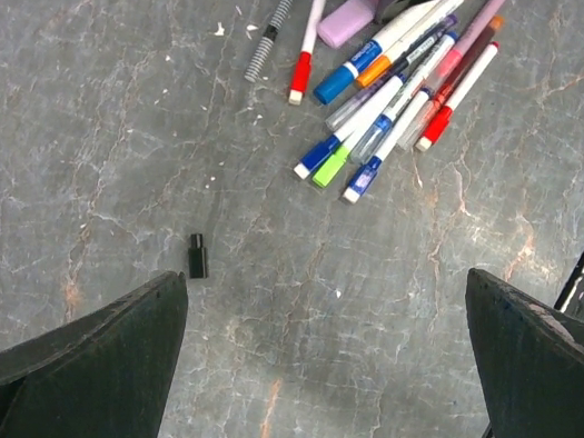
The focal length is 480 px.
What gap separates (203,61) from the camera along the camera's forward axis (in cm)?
38.3

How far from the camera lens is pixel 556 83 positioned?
0.392 metres

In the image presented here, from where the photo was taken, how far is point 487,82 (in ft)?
1.278

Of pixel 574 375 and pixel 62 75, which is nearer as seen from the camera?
pixel 574 375

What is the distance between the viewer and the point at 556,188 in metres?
0.386

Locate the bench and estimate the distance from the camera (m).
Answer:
[18,119], 0.376 m

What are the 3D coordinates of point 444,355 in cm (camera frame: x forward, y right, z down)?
(37.5, 12.2, 10.9)

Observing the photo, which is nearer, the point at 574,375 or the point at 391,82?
the point at 574,375

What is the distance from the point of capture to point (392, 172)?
0.382 meters

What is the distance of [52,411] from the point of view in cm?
7.9

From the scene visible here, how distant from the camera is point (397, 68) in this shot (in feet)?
1.256

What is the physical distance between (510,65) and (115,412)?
40.2cm

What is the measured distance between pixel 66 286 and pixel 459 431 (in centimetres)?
32.4

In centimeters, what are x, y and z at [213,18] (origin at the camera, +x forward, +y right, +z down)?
(38.5, -6.2, -15.9)

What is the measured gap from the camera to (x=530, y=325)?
0.095 m

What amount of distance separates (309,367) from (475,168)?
0.209 metres

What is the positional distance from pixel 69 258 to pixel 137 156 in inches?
3.59
